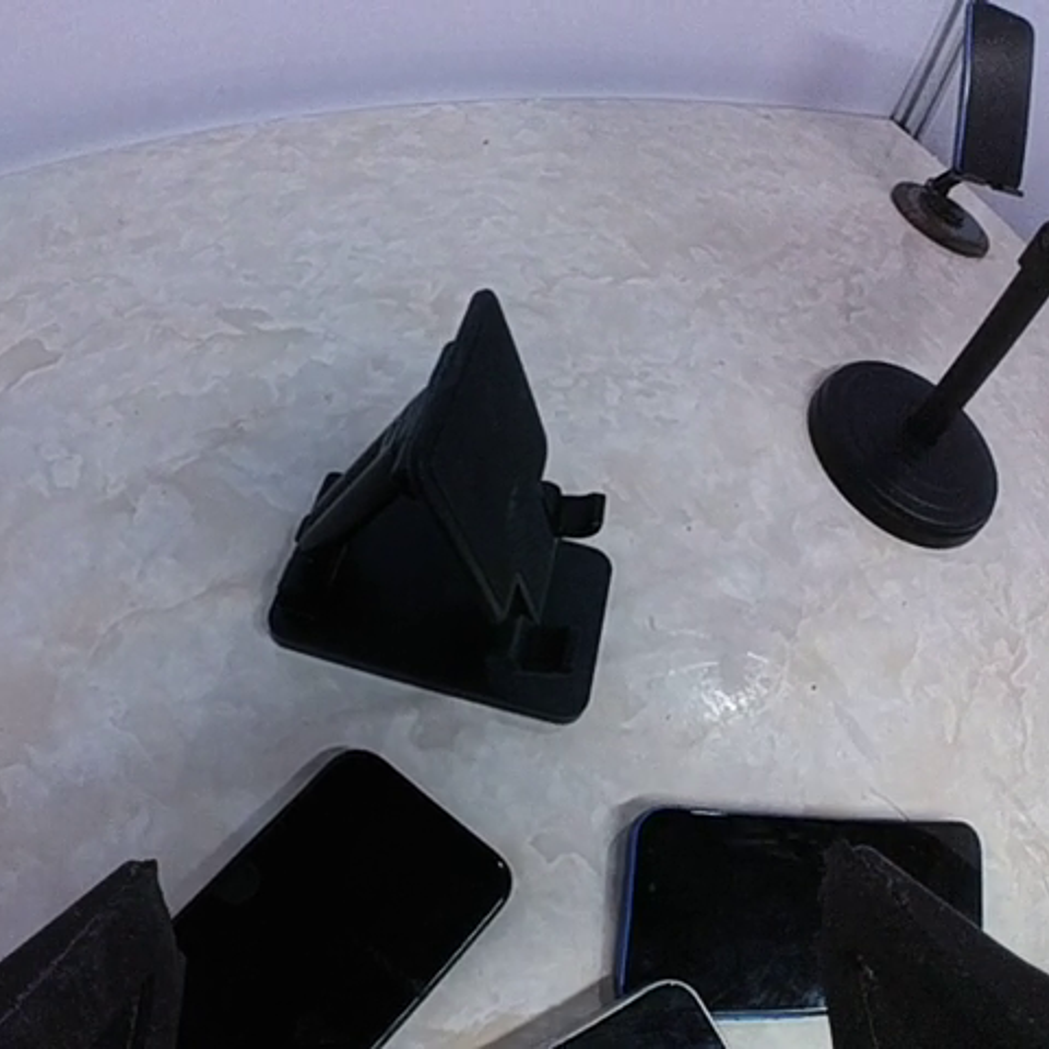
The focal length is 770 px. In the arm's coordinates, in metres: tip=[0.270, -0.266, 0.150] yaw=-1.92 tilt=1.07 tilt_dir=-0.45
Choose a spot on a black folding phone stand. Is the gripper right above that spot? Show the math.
Black folding phone stand: at (508, 591)
Going straight down, the gripper lands at: (421, 955)
Gap right in the picture ≈ 0.018 m
Gap up in the picture ≈ 0.096 m
Picture right, in the arm's axes = (cos(yaw), sin(yaw)) = (cos(-1.92), sin(-1.92)) = (-0.342, -0.940)
Picture up, in the arm's axes = (-sin(yaw), cos(yaw)) = (0.940, -0.342)
Move = gap right × picture right + gap up × picture up = 0.018 × (-0.342, -0.940) + 0.096 × (0.940, -0.342) = (0.084, -0.050) m
Goal = tip + move = (0.270, -0.266) + (0.084, -0.050) = (0.354, -0.316) m
Distance to move = √(0.084² + (-0.050)²) = 0.098 m
Lined up (within 0.02 m)? 0.098 ≥ 0.02, so no
